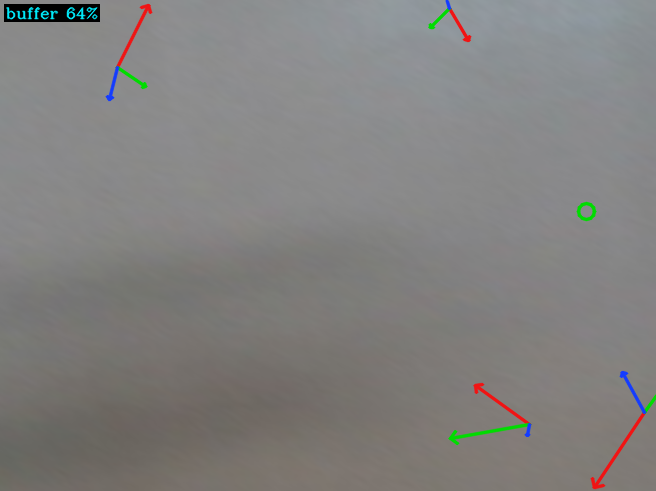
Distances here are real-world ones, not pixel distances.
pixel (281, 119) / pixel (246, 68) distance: 4 centimetres.
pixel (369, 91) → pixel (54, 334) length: 29 centimetres.
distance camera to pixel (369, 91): 63 centimetres.
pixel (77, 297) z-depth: 66 centimetres.
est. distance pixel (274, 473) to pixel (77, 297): 20 centimetres.
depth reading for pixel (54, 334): 67 centimetres.
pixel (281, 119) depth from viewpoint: 63 centimetres.
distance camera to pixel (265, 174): 64 centimetres.
